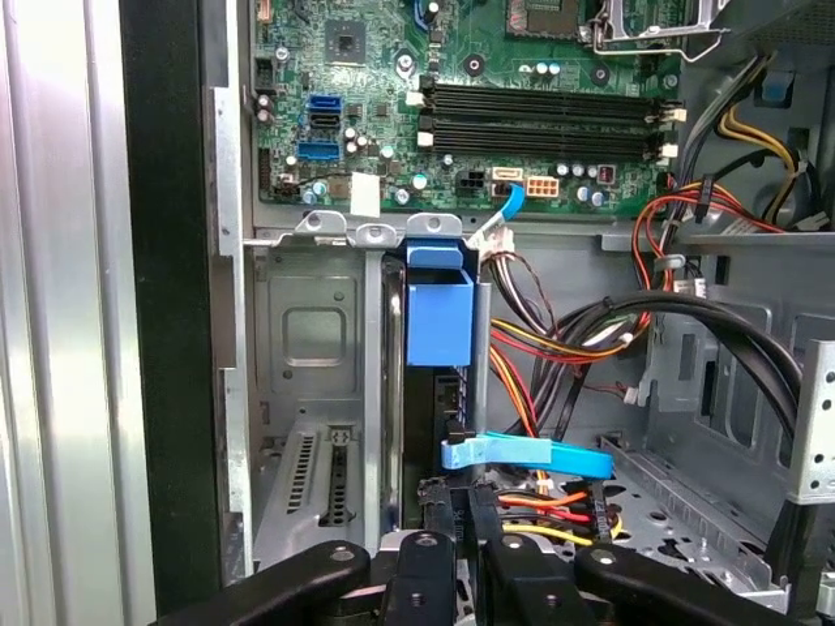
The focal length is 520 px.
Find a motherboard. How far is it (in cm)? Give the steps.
Position in the image: (459, 101)
Edge pixels: (253, 108), (675, 108)
Apparent size = 675 - 253 = 422 px
Real size ≈ 23.7 cm
Distance = focal length * real size / apparent size = 520 * 23.7 / 422 = 29.2 cm
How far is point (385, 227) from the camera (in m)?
0.157
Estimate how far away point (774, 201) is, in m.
0.297
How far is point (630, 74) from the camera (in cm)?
30.3
